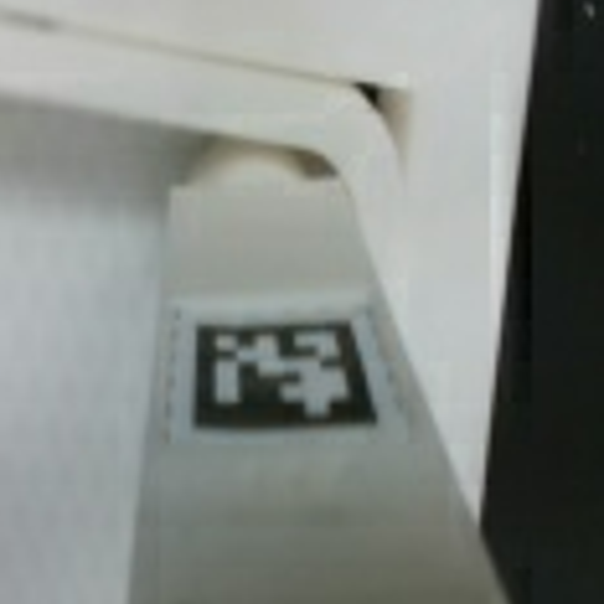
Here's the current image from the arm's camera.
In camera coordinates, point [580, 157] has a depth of 7.2 inches.
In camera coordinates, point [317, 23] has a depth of 5.7 inches.
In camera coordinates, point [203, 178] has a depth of 6.1 inches.
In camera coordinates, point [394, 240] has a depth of 6.0 inches.
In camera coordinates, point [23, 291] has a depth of 6.7 inches.
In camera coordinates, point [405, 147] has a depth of 5.9 inches.
